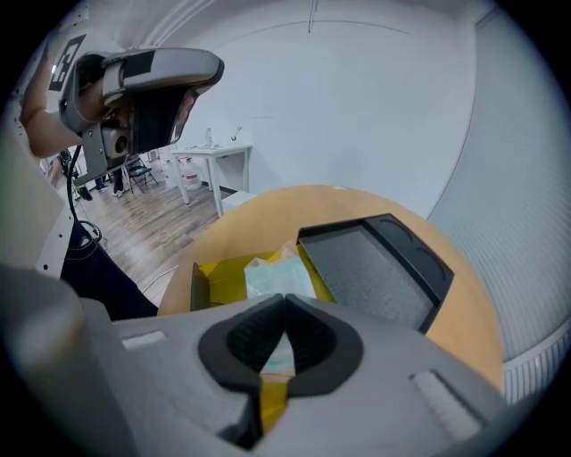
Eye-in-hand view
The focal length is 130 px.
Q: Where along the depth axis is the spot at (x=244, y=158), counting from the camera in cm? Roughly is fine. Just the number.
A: 152
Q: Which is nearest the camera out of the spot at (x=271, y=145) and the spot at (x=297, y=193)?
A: spot at (x=297, y=193)
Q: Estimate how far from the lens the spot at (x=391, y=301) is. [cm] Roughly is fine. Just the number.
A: 14
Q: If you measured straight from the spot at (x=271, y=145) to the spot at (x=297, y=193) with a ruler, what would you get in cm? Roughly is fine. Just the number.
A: 120
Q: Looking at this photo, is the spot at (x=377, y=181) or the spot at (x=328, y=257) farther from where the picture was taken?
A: spot at (x=377, y=181)
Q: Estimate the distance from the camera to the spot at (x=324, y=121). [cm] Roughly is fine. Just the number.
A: 102
